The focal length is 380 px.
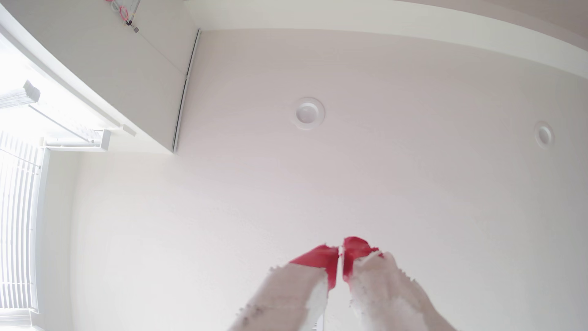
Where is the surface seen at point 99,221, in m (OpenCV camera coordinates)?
(-0.706, 0.163, 1.087)

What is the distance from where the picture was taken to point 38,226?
3.110 ft

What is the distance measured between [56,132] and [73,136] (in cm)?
6.5

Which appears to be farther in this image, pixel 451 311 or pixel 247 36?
pixel 247 36

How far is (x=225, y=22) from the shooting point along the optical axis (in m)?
1.130

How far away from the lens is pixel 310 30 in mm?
1144

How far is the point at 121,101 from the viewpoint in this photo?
780mm

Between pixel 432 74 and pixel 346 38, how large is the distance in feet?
0.959

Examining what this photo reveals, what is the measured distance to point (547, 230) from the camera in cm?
95.1

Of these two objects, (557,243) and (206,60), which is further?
(206,60)

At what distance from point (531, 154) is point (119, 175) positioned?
1.340m

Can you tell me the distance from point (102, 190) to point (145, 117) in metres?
0.394

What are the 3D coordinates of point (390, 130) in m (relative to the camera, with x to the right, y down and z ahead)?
(0.233, -0.124, 1.055)

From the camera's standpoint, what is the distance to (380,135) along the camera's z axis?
41.46 inches

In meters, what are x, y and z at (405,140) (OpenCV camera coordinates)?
(0.275, -0.094, 1.045)

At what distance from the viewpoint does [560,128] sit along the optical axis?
3.323ft

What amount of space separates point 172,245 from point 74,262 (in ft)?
1.490

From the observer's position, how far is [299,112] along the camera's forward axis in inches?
42.83

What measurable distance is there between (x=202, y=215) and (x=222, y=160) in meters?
0.171

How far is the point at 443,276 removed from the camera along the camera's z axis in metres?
0.960

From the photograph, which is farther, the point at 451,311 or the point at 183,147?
the point at 183,147
